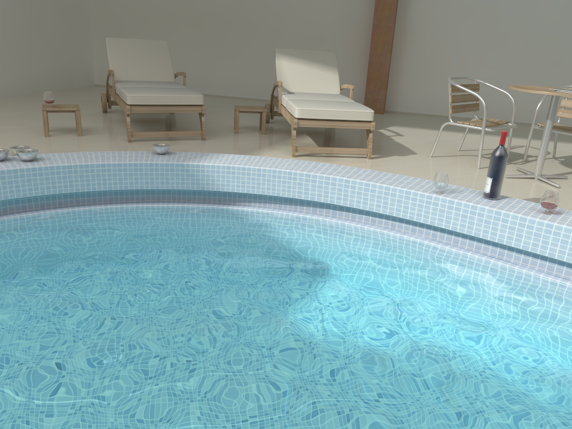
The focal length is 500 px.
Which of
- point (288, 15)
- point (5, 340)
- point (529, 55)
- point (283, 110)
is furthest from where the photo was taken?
point (288, 15)

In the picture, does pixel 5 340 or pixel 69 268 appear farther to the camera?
pixel 69 268

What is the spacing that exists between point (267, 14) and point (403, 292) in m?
6.05

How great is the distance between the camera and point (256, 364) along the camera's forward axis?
1991 mm

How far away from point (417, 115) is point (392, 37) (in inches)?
46.9

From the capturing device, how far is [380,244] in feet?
10.7

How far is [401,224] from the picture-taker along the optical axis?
3494mm

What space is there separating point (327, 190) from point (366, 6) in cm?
467

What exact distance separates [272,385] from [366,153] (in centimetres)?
293

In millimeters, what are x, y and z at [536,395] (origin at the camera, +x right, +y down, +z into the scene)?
(967, 700, 1912)

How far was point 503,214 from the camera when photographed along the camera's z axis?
9.79 ft

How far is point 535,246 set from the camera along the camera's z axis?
2.91m

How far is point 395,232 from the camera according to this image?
3.45 m

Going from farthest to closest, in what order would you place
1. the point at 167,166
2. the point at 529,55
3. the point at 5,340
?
the point at 529,55 → the point at 167,166 → the point at 5,340

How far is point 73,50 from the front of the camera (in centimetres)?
793

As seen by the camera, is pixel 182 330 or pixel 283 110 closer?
pixel 182 330

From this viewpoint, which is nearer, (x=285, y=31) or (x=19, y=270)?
(x=19, y=270)

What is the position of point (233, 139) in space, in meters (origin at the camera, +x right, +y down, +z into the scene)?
(-0.52, -0.74, 4.90)

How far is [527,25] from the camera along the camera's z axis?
6.76 m

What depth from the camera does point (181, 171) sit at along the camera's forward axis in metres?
3.64

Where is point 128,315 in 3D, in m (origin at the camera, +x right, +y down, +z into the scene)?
(-0.72, 0.47, 2.27)

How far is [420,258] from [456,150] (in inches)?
93.0

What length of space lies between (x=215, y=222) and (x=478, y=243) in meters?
1.77
